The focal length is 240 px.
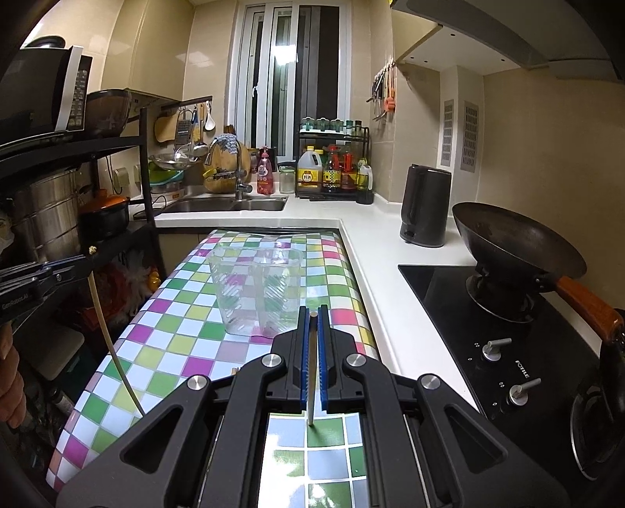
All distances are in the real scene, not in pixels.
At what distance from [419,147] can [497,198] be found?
39.8 cm

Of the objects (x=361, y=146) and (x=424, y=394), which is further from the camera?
(x=361, y=146)

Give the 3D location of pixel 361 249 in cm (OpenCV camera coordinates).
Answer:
(13.5, -1.9, 65.4)

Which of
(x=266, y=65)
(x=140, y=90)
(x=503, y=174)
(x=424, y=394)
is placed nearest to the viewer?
(x=424, y=394)

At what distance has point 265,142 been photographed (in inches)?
55.36

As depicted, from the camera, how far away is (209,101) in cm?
116.9

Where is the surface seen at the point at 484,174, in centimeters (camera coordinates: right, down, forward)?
(71.5, -33.7, 76.1)

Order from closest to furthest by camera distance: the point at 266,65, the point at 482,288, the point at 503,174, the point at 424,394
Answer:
the point at 424,394
the point at 482,288
the point at 503,174
the point at 266,65

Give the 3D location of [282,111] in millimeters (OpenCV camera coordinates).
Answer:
(-191, -921, 1326)

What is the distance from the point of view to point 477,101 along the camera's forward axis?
655mm

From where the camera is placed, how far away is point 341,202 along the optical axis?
1.226m

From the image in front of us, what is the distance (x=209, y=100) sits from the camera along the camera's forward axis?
1.164 metres

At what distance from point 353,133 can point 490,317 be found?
1.172 metres

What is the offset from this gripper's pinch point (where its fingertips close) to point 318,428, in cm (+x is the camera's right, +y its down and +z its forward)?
(0.7, 18.7, 12.3)

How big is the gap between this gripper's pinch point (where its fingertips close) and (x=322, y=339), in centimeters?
3.2

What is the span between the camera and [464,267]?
1.816ft

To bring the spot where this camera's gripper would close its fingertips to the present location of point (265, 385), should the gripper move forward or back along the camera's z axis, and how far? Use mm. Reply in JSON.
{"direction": "back", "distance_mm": 60}

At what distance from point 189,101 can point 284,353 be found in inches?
66.02

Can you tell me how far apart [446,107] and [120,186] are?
5.390 ft

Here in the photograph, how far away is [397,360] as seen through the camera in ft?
0.980

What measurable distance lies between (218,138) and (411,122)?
92.2cm

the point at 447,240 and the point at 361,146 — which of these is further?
the point at 361,146

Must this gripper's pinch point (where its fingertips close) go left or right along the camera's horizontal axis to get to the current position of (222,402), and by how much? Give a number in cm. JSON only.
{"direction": "left", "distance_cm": 3.1}

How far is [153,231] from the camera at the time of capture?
0.892 m

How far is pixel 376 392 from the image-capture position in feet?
0.209

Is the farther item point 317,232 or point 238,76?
point 238,76

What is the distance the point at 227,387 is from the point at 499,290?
53.2cm
